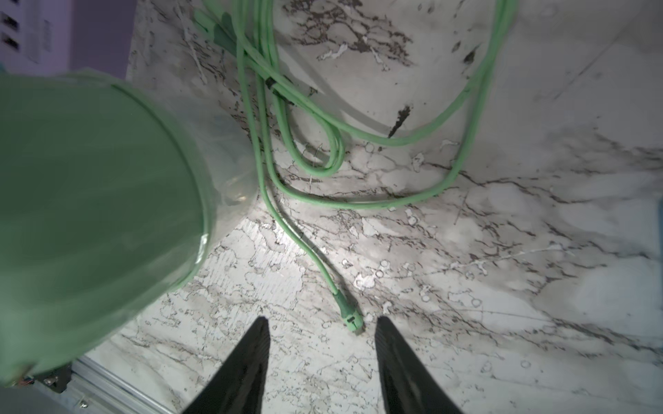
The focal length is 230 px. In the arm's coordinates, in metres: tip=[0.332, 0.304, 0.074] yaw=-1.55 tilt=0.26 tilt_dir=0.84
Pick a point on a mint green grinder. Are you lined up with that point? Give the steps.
Mint green grinder: at (116, 197)
Spot straight below the gripper: (343, 253)
Gap right in the picture: about -0.055 m
Gap up in the picture: about 0.058 m
Picture right, in the arm's axes = (cos(yaw), sin(yaw)) = (cos(-1.55), sin(-1.55)) = (0.021, -1.000)
Picture up, in the arm's axes = (-sin(yaw), cos(yaw)) = (1.000, 0.021)
Move = gap right * picture right + gap up * picture up = -0.055 * (0.021, -1.000) + 0.058 * (1.000, 0.021) = (0.057, 0.056) m
New position = tip + move = (0.332, 0.304) + (0.057, 0.056) = (0.389, 0.360) m
Length of the move = sqrt(0.057^2 + 0.056^2) = 0.080 m
Lined up (within 0.02 m)? 0.080 >= 0.02, so no
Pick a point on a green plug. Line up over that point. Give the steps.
Green plug: at (353, 319)
Spot straight below the gripper: (343, 253)
Gap right in the picture: about 0.009 m
Gap up in the picture: about -0.043 m
Picture right, in the arm's axes = (cos(yaw), sin(yaw)) = (cos(-1.55), sin(-1.55)) = (0.021, -1.000)
Picture up, in the arm's axes = (-sin(yaw), cos(yaw)) = (1.000, 0.021)
Move = gap right * picture right + gap up * picture up = 0.009 * (0.021, -1.000) + (-0.043) * (1.000, 0.021) = (-0.043, -0.010) m
New position = tip + move = (0.332, 0.304) + (-0.043, -0.010) = (0.289, 0.294) m
Length of the move = sqrt((-0.043)^2 + (-0.010)^2) = 0.044 m
Already lined up (within 0.02 m)? 0.044 >= 0.02, so no
